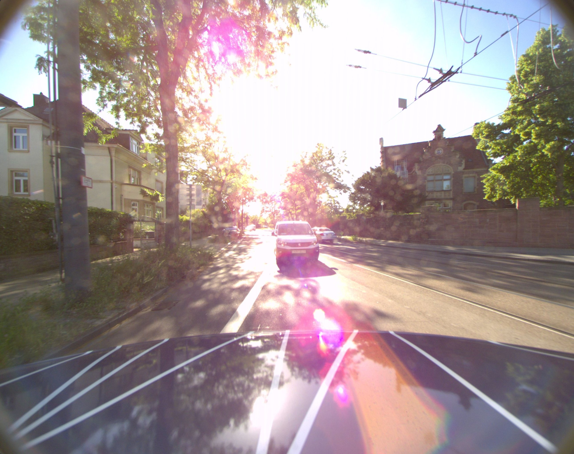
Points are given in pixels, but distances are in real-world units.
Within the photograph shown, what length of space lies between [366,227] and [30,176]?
2919 cm

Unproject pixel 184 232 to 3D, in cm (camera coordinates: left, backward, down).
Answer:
(1035, -2008, 35)

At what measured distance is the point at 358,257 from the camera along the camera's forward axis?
10501mm

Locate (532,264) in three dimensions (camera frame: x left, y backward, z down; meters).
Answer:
(-10.05, -8.29, 1.43)

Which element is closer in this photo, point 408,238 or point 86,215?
point 86,215

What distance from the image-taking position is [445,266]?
8201 millimetres

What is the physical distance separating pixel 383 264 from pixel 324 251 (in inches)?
194

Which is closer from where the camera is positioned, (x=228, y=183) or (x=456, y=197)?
(x=228, y=183)

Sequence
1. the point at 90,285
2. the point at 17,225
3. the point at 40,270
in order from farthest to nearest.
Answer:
the point at 40,270
the point at 17,225
the point at 90,285

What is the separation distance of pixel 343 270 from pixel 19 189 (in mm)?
25126

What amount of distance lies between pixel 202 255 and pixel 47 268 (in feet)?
15.1

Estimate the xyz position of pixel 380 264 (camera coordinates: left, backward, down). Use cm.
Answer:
(-394, -861, 151)

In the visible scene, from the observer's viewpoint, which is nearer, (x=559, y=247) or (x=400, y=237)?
(x=559, y=247)

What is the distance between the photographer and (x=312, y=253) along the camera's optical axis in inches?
318

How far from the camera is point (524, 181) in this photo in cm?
1697

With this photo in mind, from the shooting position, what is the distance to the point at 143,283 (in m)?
4.72

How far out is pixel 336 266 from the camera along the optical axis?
26.9ft

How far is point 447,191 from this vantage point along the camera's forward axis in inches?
1295

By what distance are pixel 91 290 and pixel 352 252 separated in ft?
38.2

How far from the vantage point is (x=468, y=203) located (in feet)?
115

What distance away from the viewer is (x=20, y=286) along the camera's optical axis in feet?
16.9

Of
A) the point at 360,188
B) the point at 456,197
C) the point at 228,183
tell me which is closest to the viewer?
the point at 228,183

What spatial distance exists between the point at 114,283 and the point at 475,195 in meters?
47.3
